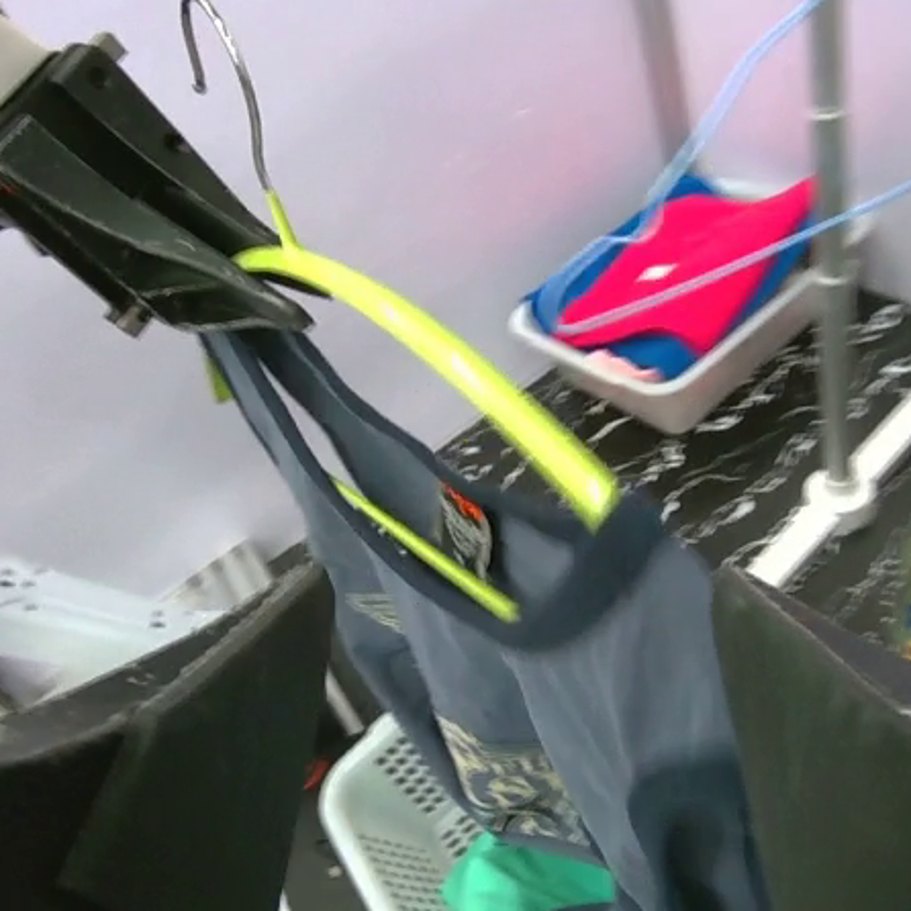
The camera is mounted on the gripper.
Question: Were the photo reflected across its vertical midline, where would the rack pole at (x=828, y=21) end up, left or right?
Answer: left

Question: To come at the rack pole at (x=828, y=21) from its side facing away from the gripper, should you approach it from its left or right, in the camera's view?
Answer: right

